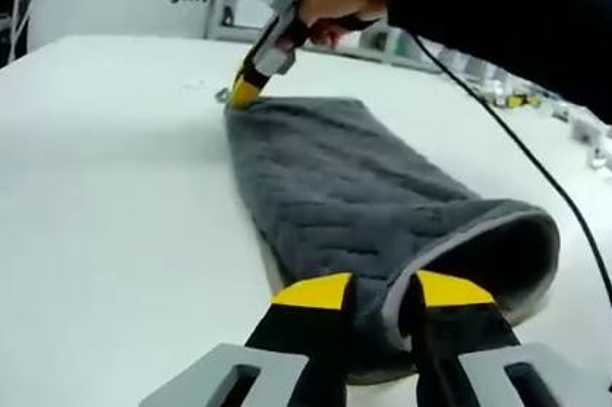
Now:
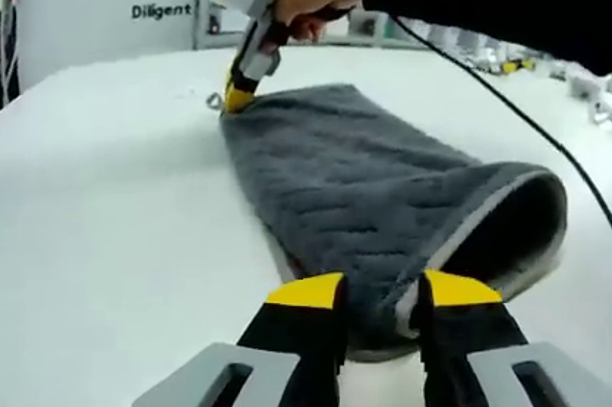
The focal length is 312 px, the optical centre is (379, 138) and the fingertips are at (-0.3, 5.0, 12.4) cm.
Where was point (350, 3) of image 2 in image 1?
[375, 16]
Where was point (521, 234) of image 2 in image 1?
[513, 271]
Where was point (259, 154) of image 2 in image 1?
[262, 159]
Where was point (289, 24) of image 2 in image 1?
[310, 25]
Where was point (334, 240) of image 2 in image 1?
[332, 259]
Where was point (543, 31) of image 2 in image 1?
[561, 72]
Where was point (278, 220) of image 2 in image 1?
[276, 230]
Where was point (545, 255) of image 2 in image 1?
[532, 296]
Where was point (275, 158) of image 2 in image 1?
[279, 166]
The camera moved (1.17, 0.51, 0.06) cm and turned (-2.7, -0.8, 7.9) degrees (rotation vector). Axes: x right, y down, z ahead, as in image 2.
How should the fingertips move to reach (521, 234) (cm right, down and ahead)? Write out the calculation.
Same point in image 1: (513, 271)
Lens distortion: too large to triangulate
Estimated depth ≈ 18.0 cm
Right of the camera ≈ 9.3 cm
Down from the camera ≈ 6.3 cm
From the fingertips = (right, down, depth) - fingertips = (9.3, 6.3, 18.0) - (-0.3, 5.0, 12.4) = (9.6, 1.3, 5.6) cm
Is that point where the fingertips would close? no
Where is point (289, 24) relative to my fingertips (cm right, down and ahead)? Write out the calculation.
Same point in image 1: (310, 25)
Lens distortion: too large to triangulate
Estimated depth ≈ 28.9 cm
Right of the camera ≈ -9.0 cm
Down from the camera ≈ -11.5 cm
From the fingertips = (right, down, depth) - fingertips = (-9.0, -11.5, 28.9) - (-0.3, 5.0, 12.4) = (-8.7, -16.5, 16.5) cm
Is that point where the fingertips would close? no
